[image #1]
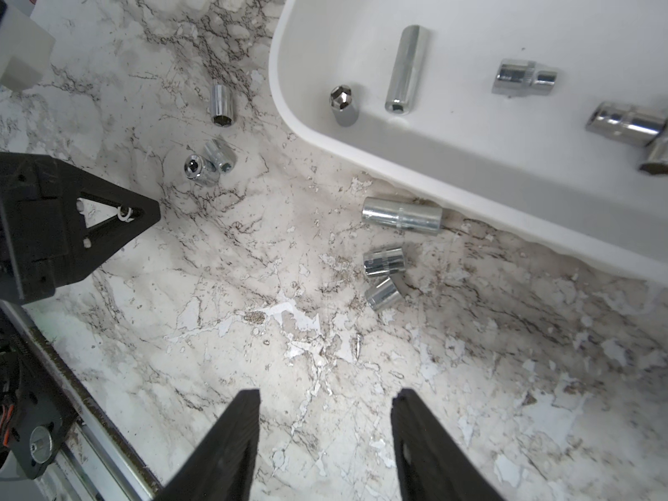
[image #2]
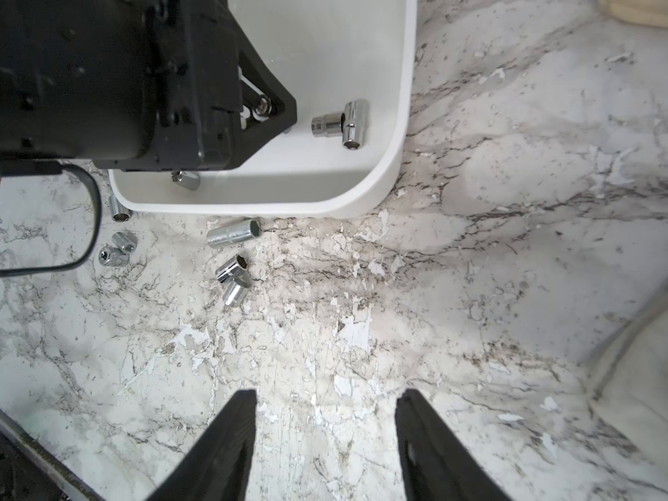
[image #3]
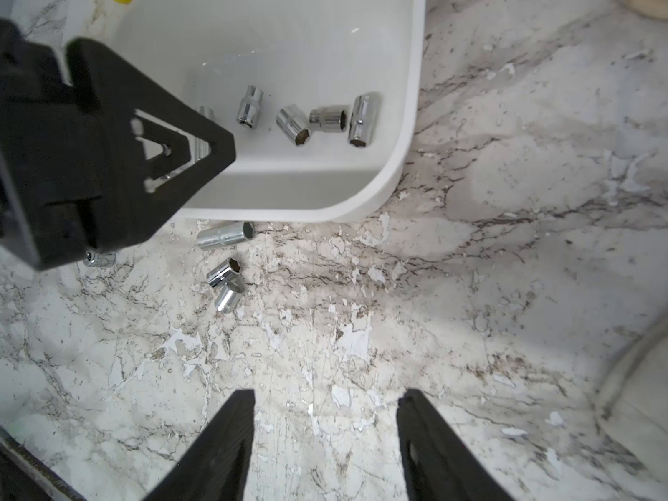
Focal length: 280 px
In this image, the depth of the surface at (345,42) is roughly 8.5 inches.
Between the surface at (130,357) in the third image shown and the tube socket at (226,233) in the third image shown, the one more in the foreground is the tube socket at (226,233) in the third image shown.
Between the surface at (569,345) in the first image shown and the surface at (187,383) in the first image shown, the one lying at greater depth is the surface at (187,383) in the first image shown.
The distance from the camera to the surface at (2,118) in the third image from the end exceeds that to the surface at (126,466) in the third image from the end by 3.6 inches.
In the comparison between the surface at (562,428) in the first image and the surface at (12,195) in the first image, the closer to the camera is the surface at (12,195) in the first image.
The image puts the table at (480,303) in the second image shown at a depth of 7.2 inches.
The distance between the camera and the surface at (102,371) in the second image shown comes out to 11.6 inches.
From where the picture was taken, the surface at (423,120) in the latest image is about 7.8 inches away.
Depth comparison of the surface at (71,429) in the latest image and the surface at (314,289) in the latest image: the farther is the surface at (71,429) in the latest image.
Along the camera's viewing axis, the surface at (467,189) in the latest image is 7.3 inches out.
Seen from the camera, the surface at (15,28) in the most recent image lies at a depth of 2.8 inches.
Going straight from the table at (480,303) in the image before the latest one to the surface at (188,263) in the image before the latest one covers 9.9 inches.
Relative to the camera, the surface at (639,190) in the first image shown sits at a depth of 6.2 inches.
